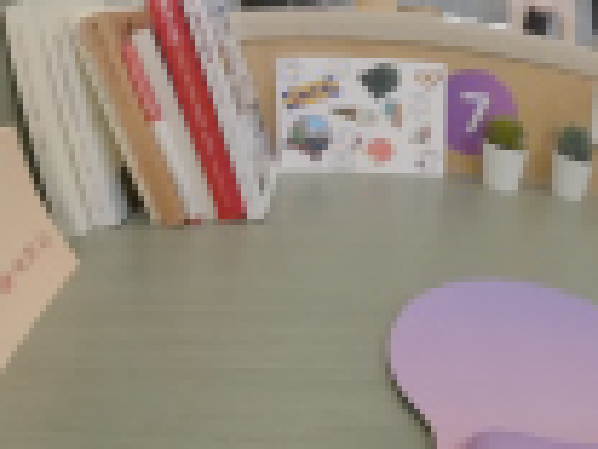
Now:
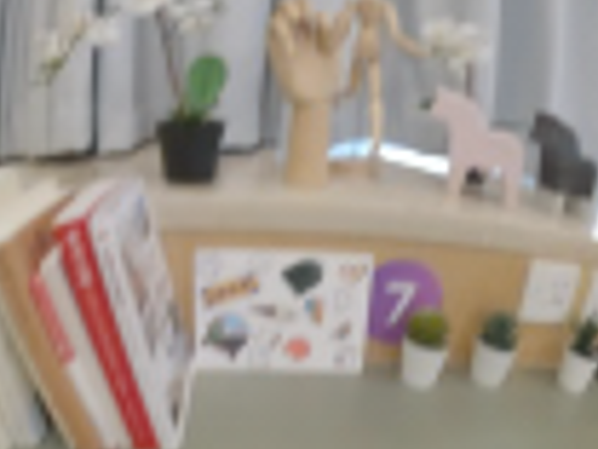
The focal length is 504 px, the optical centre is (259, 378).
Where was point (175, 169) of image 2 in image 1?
out of view
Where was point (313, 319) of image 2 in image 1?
[393, 122]
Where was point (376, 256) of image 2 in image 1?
[449, 66]
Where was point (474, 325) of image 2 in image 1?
[549, 139]
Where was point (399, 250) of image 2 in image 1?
[471, 61]
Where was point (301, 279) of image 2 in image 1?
[379, 83]
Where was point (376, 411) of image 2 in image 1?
[462, 202]
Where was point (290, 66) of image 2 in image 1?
out of view
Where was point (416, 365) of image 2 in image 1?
[497, 168]
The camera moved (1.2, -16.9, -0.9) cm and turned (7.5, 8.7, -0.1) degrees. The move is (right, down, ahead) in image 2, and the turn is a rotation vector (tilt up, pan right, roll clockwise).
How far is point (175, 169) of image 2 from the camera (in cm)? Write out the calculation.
In image 1: out of view, so can't triangulate
Estimated depth ≈ 57.5 cm
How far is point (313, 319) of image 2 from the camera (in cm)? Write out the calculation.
In image 1: (393, 122)
Lens distortion: too large to triangulate
Estimated depth ≈ 61.5 cm
